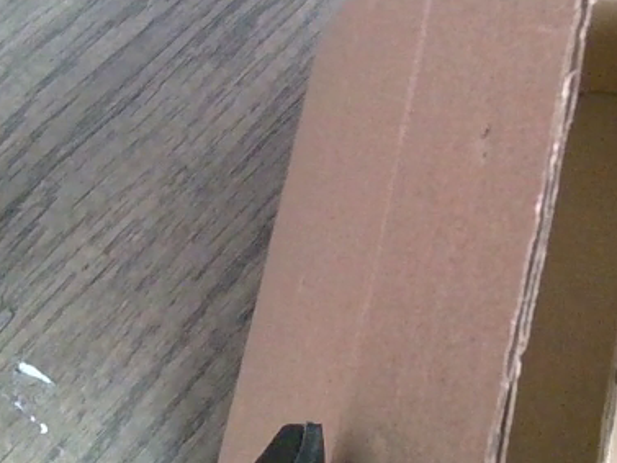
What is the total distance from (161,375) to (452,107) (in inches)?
6.47

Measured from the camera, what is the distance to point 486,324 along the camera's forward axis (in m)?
0.057

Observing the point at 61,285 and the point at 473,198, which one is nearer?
the point at 473,198

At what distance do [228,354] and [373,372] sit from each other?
139 millimetres

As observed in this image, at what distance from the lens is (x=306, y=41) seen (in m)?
0.227

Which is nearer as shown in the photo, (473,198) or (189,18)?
(473,198)

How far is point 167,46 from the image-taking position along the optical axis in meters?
0.223

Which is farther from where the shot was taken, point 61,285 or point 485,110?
point 61,285

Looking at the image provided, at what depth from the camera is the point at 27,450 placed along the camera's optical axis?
8.21 inches

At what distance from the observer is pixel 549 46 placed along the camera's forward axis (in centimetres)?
5.7

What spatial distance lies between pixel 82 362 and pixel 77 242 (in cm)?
3.9

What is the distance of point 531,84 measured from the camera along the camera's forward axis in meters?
0.059

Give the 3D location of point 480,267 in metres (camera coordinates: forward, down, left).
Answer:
(0.061, 0.003, -0.017)

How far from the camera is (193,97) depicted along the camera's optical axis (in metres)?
0.222

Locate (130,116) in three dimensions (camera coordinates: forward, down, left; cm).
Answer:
(22.0, -3.8, 5.9)

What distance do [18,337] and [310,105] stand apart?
11.8cm

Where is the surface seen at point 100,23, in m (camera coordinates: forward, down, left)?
(0.222, -0.070, 0.070)

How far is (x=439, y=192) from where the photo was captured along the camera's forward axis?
0.074 m

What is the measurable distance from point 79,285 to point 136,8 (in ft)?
0.313

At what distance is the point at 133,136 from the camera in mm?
220
